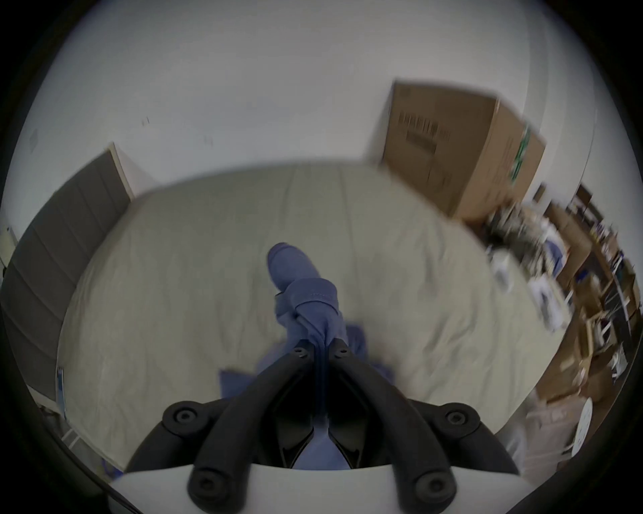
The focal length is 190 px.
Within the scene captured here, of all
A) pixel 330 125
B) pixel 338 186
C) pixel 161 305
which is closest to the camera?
pixel 161 305

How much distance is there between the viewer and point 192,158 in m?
0.739

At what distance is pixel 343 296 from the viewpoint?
33.3 centimetres

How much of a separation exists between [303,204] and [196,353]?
44.7cm

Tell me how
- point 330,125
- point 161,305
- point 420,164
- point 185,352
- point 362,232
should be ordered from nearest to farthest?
point 185,352, point 161,305, point 362,232, point 420,164, point 330,125

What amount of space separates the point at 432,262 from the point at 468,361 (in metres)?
0.232

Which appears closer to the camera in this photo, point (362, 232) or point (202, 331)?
point (202, 331)

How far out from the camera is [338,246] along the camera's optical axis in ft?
1.365

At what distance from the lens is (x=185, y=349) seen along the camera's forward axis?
0.247m

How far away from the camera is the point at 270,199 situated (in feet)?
1.787

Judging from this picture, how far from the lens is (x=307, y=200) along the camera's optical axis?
0.541 m

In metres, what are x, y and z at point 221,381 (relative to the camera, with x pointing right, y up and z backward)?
(-0.153, -0.189, -0.224)

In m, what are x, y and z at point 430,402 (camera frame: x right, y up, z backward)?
(0.168, -0.226, -0.206)

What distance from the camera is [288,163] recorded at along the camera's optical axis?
2.443 feet

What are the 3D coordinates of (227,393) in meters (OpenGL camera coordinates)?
(-0.139, -0.201, -0.211)

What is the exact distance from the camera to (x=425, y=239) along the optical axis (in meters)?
0.446

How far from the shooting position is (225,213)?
49.8 centimetres

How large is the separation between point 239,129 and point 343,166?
20.80 inches

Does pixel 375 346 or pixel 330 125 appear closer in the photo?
pixel 375 346

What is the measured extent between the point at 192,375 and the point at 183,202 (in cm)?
60.0

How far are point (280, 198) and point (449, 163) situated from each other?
60.2 centimetres

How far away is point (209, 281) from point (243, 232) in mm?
155
